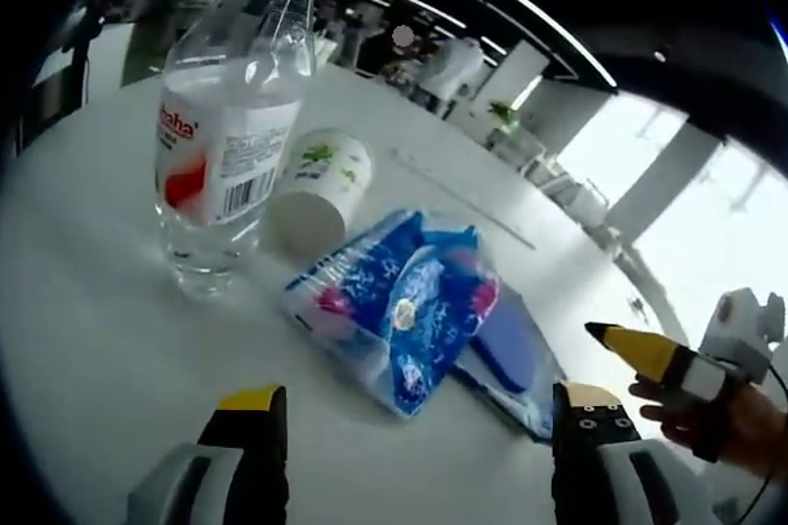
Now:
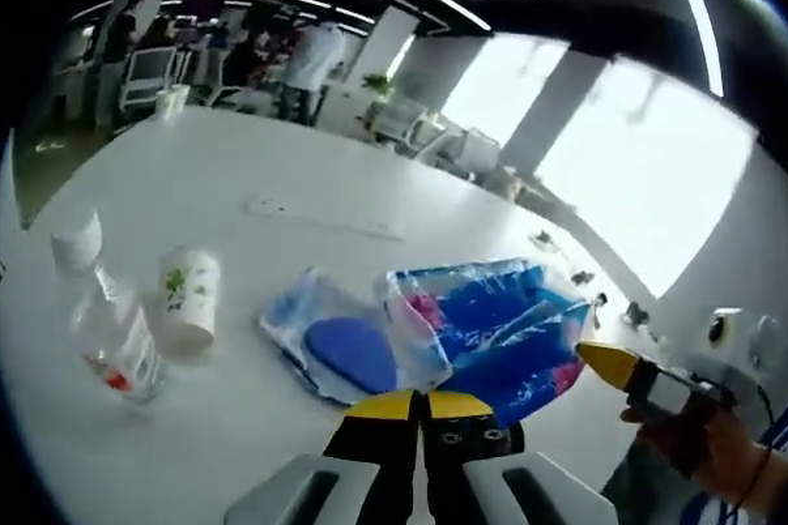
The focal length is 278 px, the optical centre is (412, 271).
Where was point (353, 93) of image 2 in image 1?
[478, 114]
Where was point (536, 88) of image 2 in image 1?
[651, 155]
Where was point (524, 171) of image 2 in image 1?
[626, 238]
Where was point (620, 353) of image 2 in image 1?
moved
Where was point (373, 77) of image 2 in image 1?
[499, 105]
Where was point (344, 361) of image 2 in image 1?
[484, 333]
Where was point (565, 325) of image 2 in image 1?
moved
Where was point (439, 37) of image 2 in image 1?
[566, 83]
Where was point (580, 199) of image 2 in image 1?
[670, 279]
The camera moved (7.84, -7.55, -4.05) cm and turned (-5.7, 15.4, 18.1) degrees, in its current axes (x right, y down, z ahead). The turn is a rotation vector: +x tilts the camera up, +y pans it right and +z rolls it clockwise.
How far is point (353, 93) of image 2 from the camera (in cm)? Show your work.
Same point in image 1: (478, 114)
Lens distortion: too large to triangulate
Depth ≈ 250.7 cm
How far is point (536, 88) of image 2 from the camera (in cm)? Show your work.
Same point in image 1: (651, 155)
Lens distortion: too large to triangulate
Depth ≈ 252.4 cm
